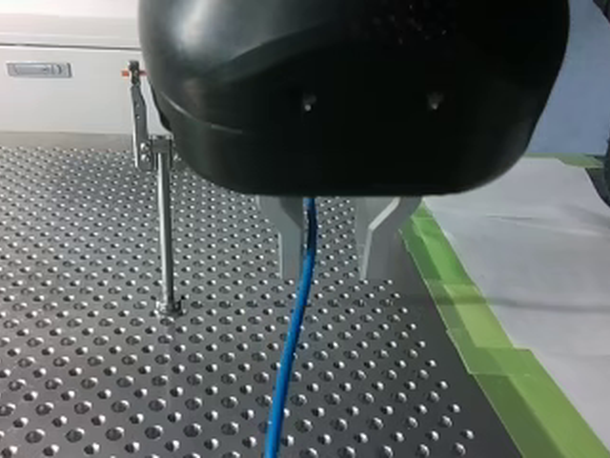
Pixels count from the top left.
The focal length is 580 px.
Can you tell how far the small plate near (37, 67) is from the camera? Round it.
Estimated at 1.11 metres.

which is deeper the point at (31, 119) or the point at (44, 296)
The point at (31, 119), by depth.

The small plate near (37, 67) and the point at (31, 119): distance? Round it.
I'd say 0.10 metres.

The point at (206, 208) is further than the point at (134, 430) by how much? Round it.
0.26 metres behind.

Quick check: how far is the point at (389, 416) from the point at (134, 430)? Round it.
0.14 metres or so.

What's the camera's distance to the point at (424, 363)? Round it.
Its depth is about 0.37 metres.

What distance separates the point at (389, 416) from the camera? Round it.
It's 0.33 metres away.

